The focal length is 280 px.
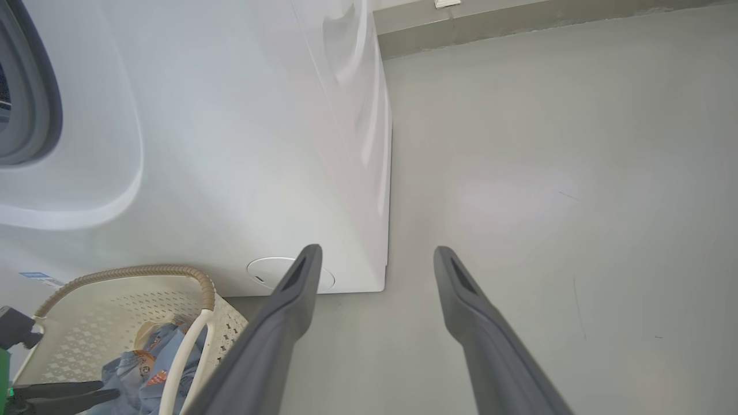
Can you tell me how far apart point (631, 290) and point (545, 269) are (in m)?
0.091

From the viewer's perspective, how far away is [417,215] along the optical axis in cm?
46.3

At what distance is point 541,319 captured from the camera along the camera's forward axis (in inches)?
12.80

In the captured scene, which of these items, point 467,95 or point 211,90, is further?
point 467,95

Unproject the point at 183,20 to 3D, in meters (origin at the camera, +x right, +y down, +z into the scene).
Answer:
(-0.088, -0.088, 0.131)

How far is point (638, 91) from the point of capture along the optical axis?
0.521m

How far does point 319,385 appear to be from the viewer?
1.111 feet

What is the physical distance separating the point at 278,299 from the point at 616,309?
39.4cm

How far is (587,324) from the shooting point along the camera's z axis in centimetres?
31.0

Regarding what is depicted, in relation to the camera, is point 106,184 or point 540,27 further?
point 540,27

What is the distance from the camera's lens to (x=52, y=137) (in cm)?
21.9

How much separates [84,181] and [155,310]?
0.774 feet

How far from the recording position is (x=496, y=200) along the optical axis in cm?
44.5

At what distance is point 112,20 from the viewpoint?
13.2cm

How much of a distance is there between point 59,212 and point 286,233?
25.7cm

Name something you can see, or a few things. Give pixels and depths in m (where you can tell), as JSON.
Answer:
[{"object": "gasket", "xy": [43, 86]}, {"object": "washing machine", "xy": [230, 144], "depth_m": 0.190}]

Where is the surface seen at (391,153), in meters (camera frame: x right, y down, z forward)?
(0.045, -0.102, 0.556)

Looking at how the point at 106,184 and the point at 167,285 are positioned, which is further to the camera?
the point at 167,285
